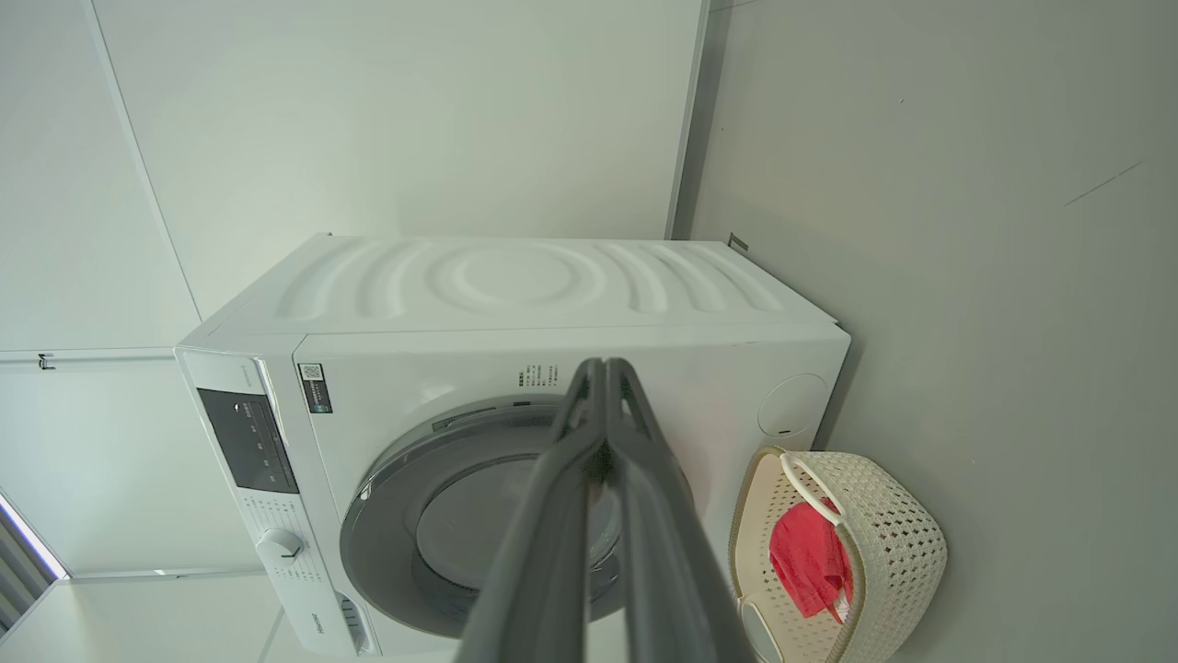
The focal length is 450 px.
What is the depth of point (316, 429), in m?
0.518
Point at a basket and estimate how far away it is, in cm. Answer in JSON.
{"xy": [885, 528], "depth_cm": 45.8}
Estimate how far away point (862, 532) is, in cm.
44.9
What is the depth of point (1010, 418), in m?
0.399
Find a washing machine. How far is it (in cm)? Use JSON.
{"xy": [378, 369], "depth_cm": 49.5}
